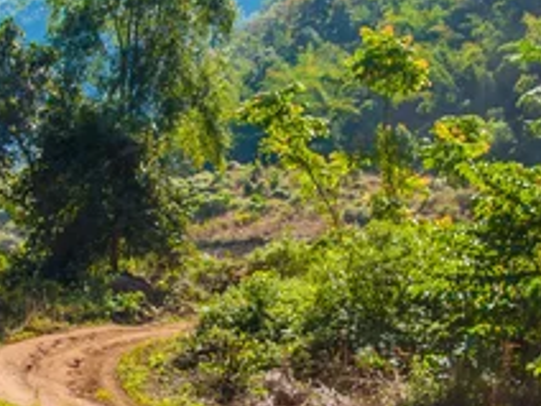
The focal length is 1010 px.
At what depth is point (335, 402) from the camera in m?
12.8

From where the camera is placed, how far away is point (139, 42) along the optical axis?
29.6 metres

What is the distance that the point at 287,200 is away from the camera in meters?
56.7

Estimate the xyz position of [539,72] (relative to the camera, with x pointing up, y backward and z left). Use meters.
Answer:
(8.65, -69.11, -17.88)

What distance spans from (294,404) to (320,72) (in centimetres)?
6297

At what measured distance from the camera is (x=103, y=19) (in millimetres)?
29240

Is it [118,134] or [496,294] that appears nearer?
[496,294]

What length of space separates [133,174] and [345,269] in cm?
1382

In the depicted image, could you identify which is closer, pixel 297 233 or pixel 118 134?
pixel 118 134

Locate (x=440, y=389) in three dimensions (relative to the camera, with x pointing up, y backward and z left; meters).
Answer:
(-2.30, -12.50, -2.08)

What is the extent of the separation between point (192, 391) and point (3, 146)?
17.1m

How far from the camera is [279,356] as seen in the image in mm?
14976

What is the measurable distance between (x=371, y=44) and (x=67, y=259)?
35.7 ft

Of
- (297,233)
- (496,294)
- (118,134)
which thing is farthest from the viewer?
(297,233)

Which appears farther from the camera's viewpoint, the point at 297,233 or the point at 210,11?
the point at 297,233

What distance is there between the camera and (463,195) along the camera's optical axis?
2180 inches

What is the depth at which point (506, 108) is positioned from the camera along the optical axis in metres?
72.6

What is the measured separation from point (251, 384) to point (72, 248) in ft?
50.6

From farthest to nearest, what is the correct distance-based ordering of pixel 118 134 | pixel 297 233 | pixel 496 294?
pixel 297 233 → pixel 118 134 → pixel 496 294

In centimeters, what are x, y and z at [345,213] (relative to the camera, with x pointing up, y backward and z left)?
(-56, -5369, -393)

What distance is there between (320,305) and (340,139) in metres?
55.9

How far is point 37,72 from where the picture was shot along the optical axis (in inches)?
1181

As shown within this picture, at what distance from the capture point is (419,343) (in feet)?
45.4
